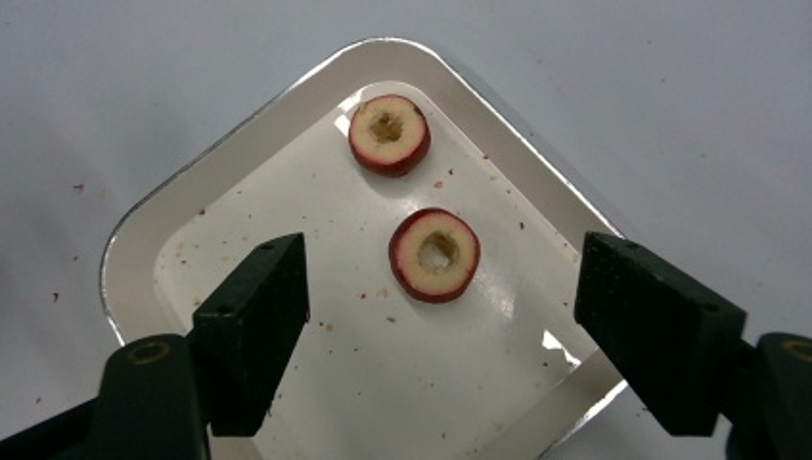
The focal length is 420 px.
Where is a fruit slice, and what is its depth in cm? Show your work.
Location: (435, 242)
Edge pixels: (402, 224), (464, 286)
Apparent size = sqrt((464 - 402)^2 + (286 - 224)^2) = 88 px
Physical size ≈ 2.8 cm
Depth = focal length * physical size / apparent size = 420 * 2.8 / 88 = 13.4 cm
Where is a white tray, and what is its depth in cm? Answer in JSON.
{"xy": [472, 378], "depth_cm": 14.0}
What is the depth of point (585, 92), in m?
0.164
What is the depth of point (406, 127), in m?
0.146
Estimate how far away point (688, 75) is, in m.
0.161
